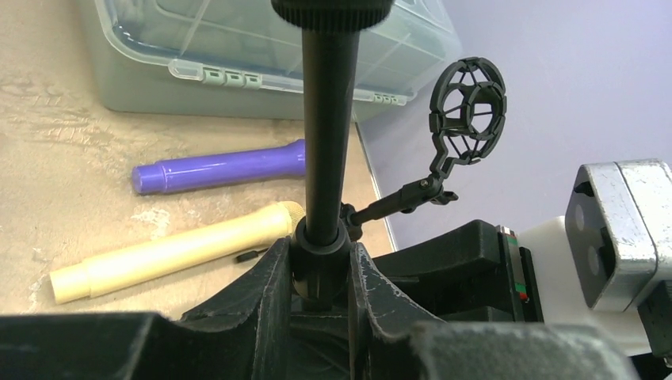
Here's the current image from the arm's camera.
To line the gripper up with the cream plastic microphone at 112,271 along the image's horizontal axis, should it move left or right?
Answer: left
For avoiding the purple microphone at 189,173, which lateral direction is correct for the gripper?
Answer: right
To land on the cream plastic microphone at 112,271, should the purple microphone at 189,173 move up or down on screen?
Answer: down
